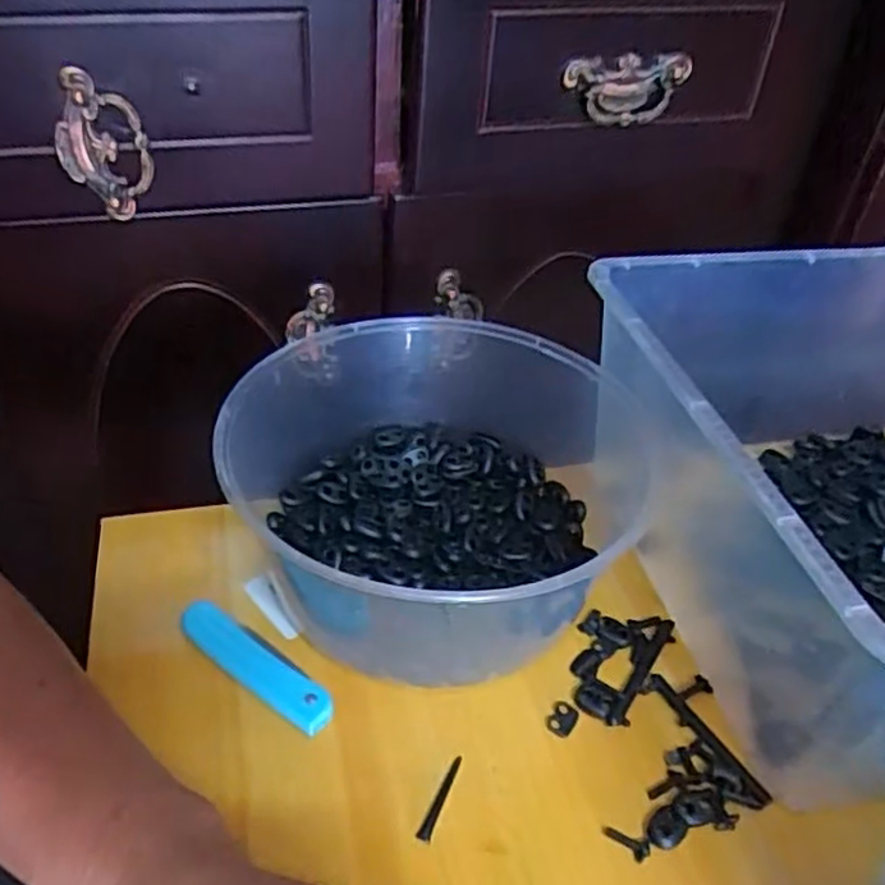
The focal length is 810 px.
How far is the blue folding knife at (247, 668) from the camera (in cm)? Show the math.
Opposite edges: (183, 609), (329, 722)
True size across the line of sight ~ 9.5 cm
Apparent size = sqrt((329 - 183)**2 + (722 - 609)**2) = 185 px
Distance from the camera = focal length * true size / apparent size = 810 * 9.5 / 185 = 41.6 cm
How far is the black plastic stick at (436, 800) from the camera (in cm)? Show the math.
Opposite edges: (461, 756), (421, 841)
True size across the line of sight ~ 4.3 cm
Apparent size = sqrt((461 - 421)**2 + (841 - 756)**2) = 94 px
Distance from the camera = focal length * true size / apparent size = 810 * 4.3 / 94 = 37.1 cm
